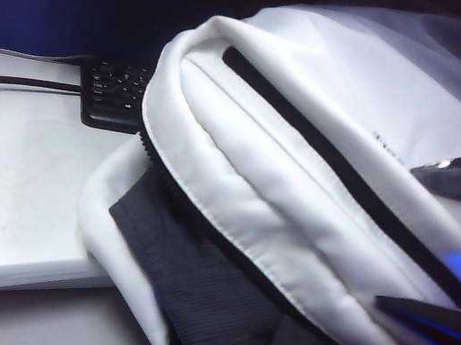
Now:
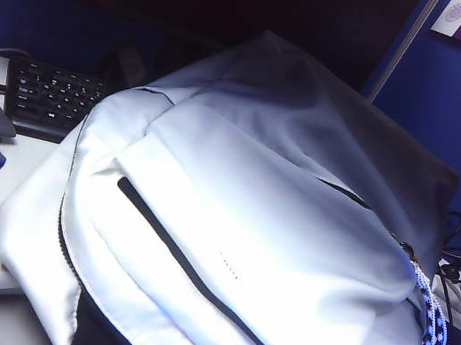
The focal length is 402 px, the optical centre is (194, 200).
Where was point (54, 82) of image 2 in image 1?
[126, 76]
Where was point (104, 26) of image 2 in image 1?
[169, 19]
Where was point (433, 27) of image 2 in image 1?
out of view
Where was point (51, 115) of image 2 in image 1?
[128, 106]
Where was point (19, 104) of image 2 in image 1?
[96, 98]
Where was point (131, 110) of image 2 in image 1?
hidden
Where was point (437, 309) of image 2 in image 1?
out of view
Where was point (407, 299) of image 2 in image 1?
out of view
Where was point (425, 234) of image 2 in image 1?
out of view
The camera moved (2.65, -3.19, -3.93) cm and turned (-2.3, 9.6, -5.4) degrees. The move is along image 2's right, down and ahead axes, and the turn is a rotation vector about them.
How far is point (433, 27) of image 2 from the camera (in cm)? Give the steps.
Same point in image 1: out of view, so can't triangulate
Depth by eye ~ 82.9 cm
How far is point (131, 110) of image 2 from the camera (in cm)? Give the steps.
Same point in image 1: hidden, so can't triangulate
Depth by eye ~ 39.2 cm
